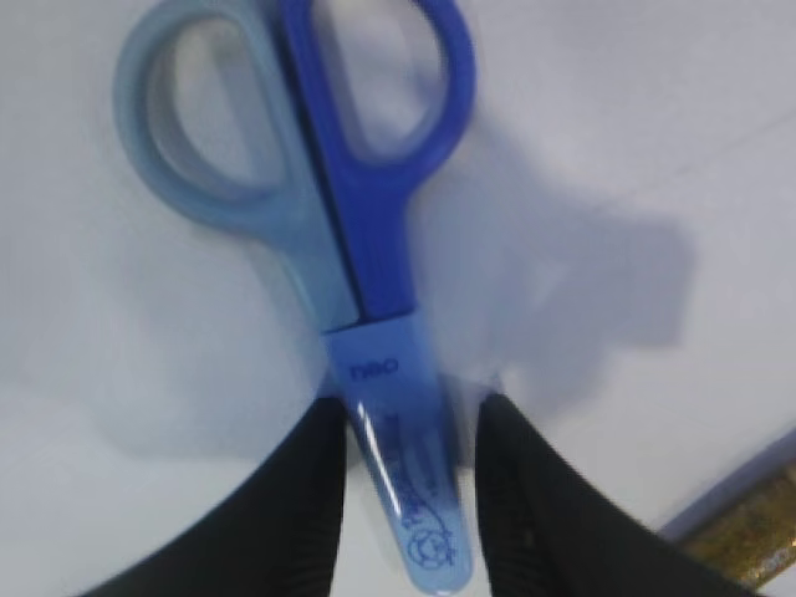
right shift needed to reach the blue scissors? True or false?
Answer:
False.
State the up/down offset of the blue scissors from the gripper's pointing line in the gripper frame. [cm] No need to be exact. Digits only. Use signs: + is up.
Answer:
4
